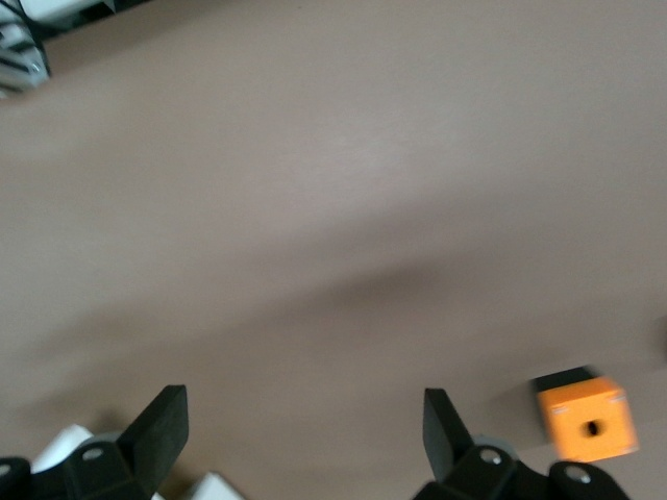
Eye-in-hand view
Pixel (600, 418) or pixel (462, 382), which one's closer? -> pixel (600, 418)
Less than 70 centimetres from the camera: is that where pixel (423, 170) is? (yes/no) -> yes
How far is the cube at (588, 419) from where the picture was taken (centimetres)? Round it. Spell it out. -> forty-five centimetres
Say the depth of pixel (42, 428). (Unit: centimetres) Round it. Spell it out. -> fifty-eight centimetres
